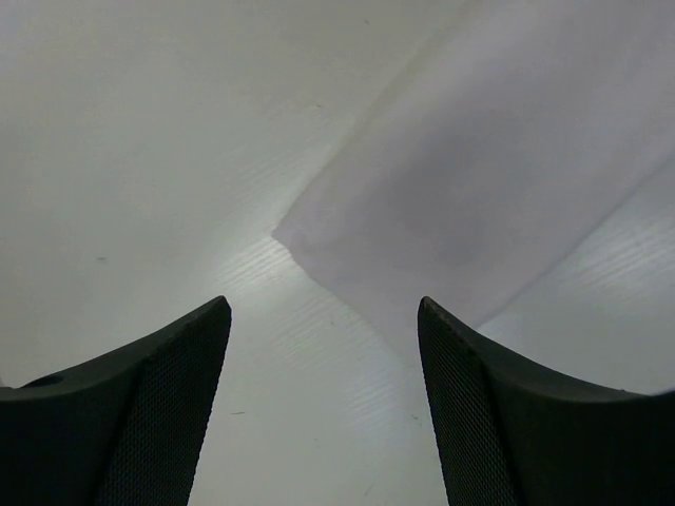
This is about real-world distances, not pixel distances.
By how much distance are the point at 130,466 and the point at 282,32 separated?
29.5 centimetres

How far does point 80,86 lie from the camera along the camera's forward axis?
1.047ft

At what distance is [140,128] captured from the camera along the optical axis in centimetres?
31.9

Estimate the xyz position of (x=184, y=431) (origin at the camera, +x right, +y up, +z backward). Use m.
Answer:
(-0.040, -0.046, -0.108)

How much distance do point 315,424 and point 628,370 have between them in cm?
24.4

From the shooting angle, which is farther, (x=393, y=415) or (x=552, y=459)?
(x=393, y=415)

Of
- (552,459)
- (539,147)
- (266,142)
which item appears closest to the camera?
(552,459)

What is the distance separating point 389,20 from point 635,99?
17.2cm

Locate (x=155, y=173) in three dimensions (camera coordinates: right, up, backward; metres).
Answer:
(-0.143, 0.066, -0.323)

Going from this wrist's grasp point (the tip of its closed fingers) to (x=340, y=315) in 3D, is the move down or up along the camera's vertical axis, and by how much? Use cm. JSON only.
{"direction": "down", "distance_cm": 2.9}

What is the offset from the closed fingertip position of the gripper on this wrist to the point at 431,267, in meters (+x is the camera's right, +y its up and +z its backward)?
(0.076, 0.009, -0.158)

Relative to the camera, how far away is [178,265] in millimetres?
334

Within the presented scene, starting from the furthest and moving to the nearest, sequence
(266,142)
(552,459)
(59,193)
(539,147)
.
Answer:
(59,193)
(266,142)
(539,147)
(552,459)

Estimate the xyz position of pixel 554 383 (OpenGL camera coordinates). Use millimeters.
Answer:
(40, -23, -76)

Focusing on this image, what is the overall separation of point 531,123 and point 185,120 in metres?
0.251

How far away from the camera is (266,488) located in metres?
0.359

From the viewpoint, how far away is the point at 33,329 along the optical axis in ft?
1.180

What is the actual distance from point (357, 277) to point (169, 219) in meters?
0.156

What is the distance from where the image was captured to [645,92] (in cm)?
26.9

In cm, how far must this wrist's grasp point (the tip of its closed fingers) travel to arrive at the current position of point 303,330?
18.7

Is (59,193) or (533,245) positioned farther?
(59,193)

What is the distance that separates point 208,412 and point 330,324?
0.667ft

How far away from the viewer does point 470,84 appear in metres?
0.283

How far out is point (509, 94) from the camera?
0.280 m

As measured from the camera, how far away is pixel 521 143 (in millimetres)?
284

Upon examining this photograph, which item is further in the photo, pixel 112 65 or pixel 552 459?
pixel 112 65

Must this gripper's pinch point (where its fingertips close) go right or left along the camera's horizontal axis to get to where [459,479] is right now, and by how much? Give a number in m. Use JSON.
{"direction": "right", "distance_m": 0.036}
